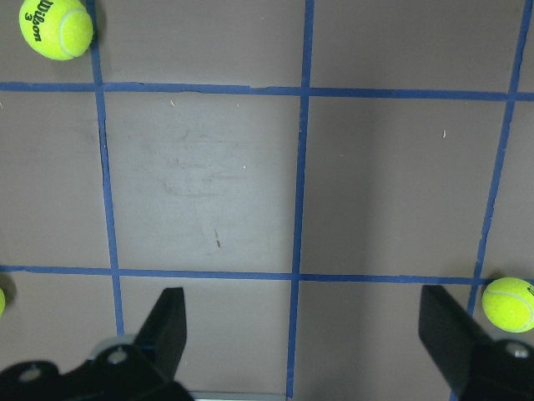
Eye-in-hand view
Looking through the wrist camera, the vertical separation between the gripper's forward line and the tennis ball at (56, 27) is 0.155 m up.
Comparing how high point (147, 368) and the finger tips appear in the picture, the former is lower.
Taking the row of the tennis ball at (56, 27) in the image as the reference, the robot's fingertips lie below it.
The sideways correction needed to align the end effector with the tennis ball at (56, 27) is 0.225 m to the left.
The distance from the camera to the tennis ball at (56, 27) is 0.372 m.
